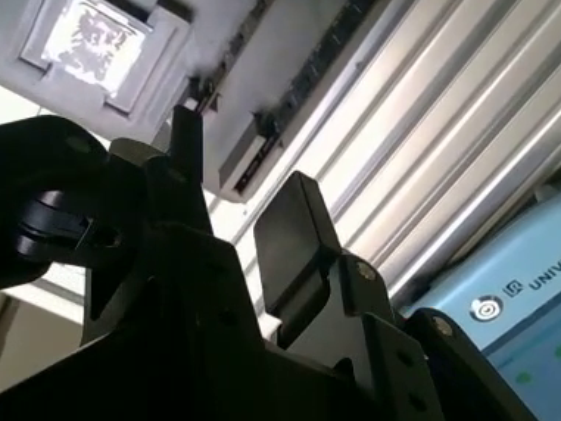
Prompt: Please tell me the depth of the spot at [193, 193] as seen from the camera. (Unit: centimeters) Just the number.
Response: 11.2

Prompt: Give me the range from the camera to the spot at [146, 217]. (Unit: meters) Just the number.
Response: 0.102

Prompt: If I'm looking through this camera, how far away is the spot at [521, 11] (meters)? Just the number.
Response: 0.276

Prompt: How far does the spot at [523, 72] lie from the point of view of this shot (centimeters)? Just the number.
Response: 29.3

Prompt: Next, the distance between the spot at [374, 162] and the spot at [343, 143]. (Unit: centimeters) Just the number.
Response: 2.1

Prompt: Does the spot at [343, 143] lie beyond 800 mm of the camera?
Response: No

